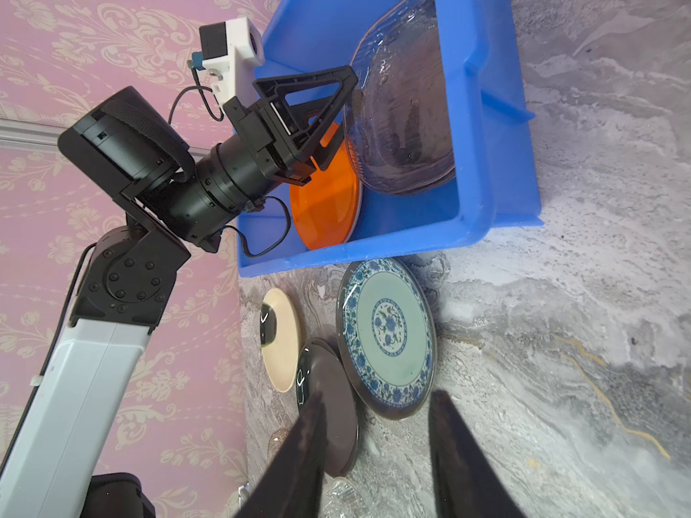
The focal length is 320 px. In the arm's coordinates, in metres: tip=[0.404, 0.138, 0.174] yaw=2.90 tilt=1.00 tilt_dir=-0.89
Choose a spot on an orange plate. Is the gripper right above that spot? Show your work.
Orange plate: pixel (325, 201)
Where the gripper would land: (580, 331)
Gap right in the picture ≈ -0.273 m
Gap up in the picture ≈ 0.104 m
Picture right, in the arm's axes = (cos(yaw), sin(yaw)) = (cos(2.90), sin(2.90)) = (-0.971, 0.239)
Picture up, in the arm's axes = (-sin(yaw), cos(yaw)) = (-0.239, -0.971)
Move = gap right × picture right + gap up × picture up = -0.273 × (-0.971, 0.239) + 0.104 × (-0.239, -0.971) = (0.240, -0.166) m
New position = tip + move = (0.404, 0.138) + (0.240, -0.166) = (0.644, -0.028) m
Distance to move = √(0.240² + (-0.166)²) = 0.292 m
Lined up (within 0.02 m)? 0.292 ≥ 0.02, so no
